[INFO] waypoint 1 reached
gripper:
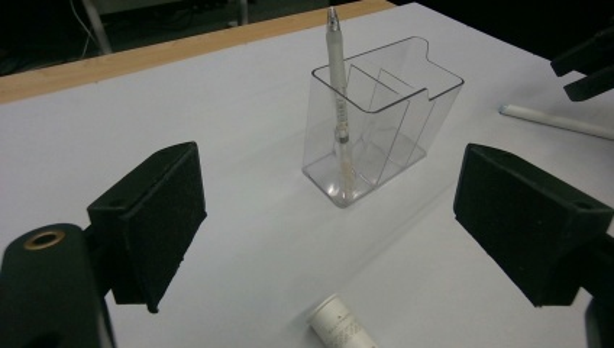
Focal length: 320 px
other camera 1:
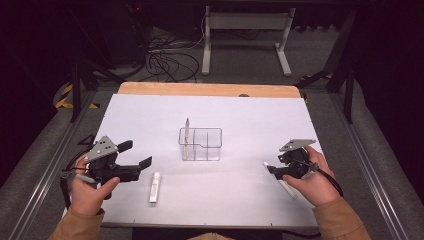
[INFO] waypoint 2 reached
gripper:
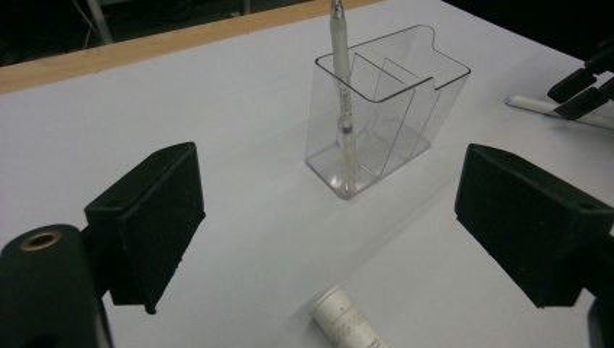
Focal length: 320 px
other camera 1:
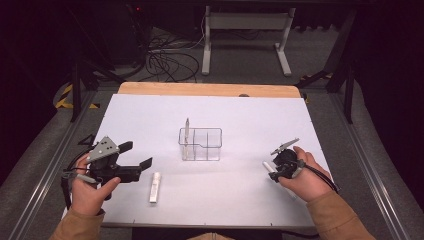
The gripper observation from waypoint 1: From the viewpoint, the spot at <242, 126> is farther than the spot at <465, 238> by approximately 7 centimeters.
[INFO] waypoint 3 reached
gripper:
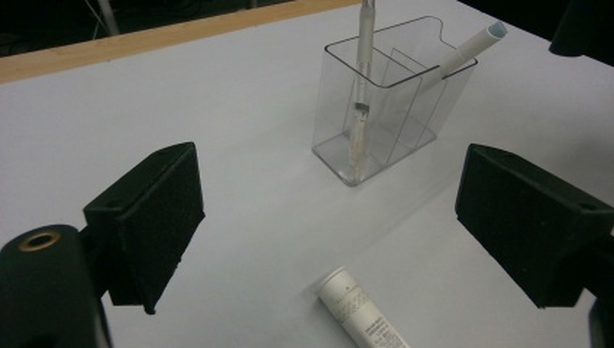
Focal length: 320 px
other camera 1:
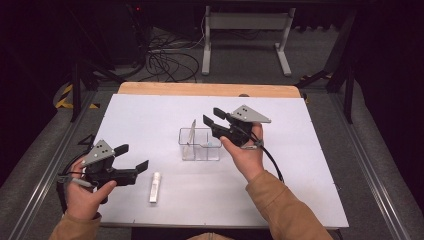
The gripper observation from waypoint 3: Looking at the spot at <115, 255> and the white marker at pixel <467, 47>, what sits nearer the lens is the spot at <115, 255>.
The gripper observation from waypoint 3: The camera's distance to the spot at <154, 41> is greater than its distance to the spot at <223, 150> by 15 centimeters.
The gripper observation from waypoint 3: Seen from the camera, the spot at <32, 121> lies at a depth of 30 centimeters.
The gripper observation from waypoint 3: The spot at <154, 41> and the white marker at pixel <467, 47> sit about 41 centimeters from each other.
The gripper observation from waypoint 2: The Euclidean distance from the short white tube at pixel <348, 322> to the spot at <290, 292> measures 5 centimeters.
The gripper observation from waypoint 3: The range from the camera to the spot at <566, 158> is 32 centimeters.
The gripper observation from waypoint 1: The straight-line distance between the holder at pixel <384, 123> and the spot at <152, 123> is 24 centimeters.
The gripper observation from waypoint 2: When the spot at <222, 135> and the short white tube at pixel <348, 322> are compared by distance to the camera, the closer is the short white tube at pixel <348, 322>.
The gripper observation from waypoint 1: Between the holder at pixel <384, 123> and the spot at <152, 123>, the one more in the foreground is the holder at pixel <384, 123>.
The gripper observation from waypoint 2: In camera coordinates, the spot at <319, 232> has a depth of 25 centimeters.
